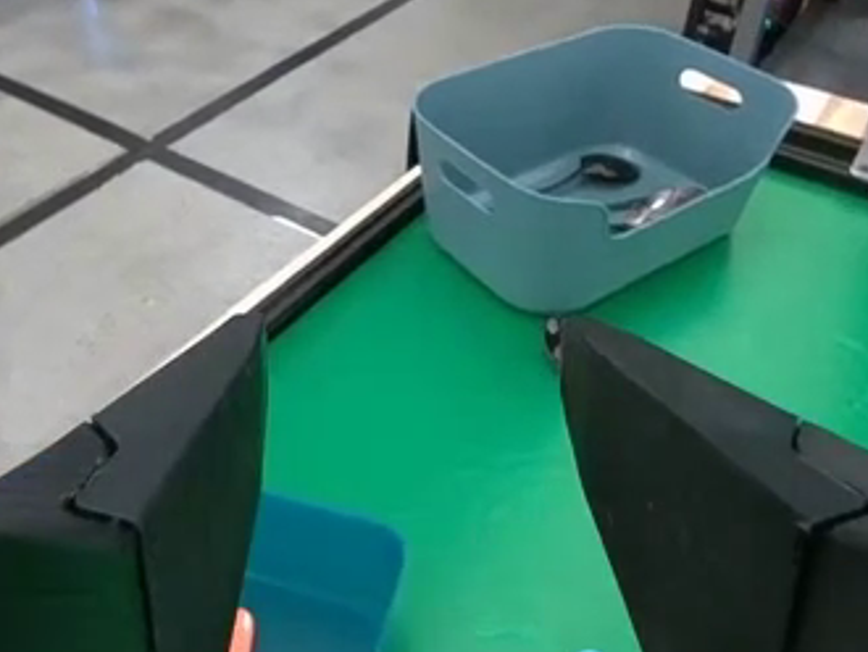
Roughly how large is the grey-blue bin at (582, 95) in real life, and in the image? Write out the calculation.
Real span ≈ 29.3 cm
Edge pixels: (429, 222), (793, 100)
Apparent span = √((793 - 429)² + (222 - 100)²) = 384 px
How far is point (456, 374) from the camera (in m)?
0.566
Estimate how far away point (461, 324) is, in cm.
60.5
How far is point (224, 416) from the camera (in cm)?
8.1
